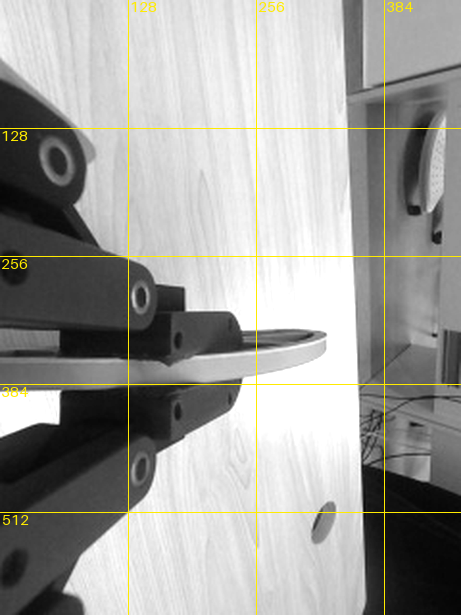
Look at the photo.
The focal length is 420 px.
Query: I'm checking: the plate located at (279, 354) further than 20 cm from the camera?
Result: no
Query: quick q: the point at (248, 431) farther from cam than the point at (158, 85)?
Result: yes
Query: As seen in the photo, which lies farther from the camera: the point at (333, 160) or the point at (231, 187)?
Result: The point at (333, 160) is farther.
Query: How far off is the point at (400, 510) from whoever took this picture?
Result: 138.0 cm, roughly.
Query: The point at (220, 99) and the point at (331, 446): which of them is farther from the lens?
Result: The point at (331, 446) is further.
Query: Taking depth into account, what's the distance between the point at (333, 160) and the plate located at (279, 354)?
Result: They're about 31.4 cm apart.
